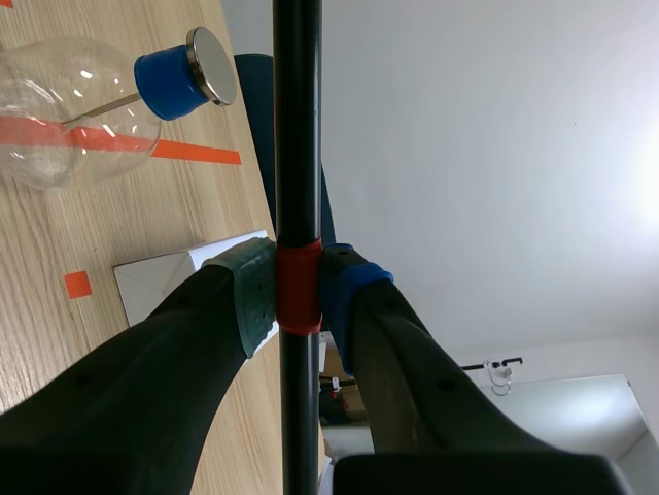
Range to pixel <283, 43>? 0.10 metres, roughly.
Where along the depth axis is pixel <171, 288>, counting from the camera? Looks like 0.33 metres.
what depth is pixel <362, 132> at Looks like 1.43 metres.
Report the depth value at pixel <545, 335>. Around 2.16 metres.
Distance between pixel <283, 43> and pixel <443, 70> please About 1.35 metres, straight-line.
